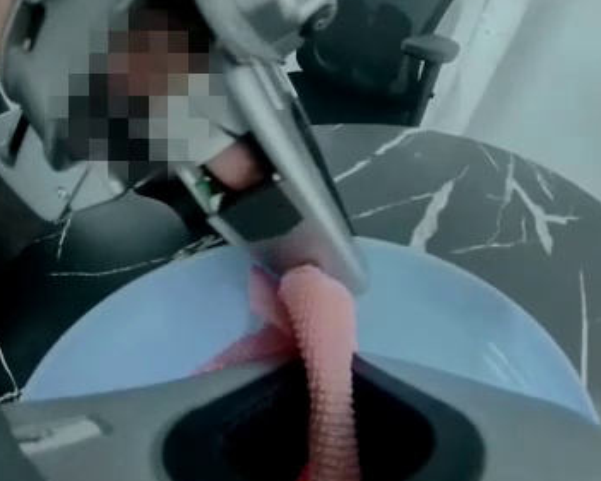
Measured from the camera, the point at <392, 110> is 753 mm away.
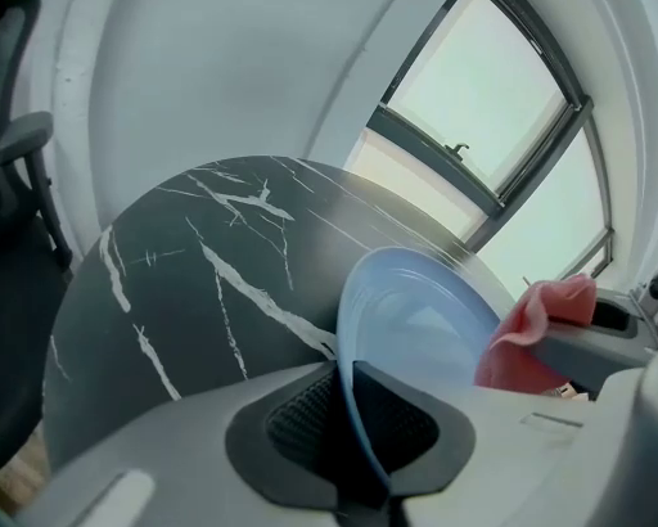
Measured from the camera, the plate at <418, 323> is 165 mm away.
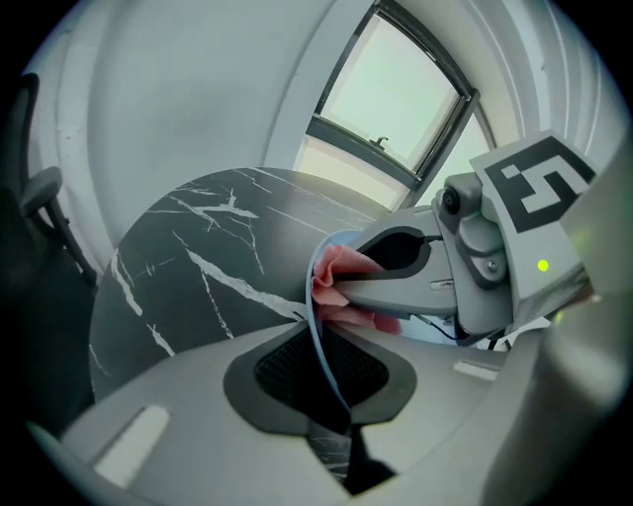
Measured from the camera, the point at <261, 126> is 348 mm away.
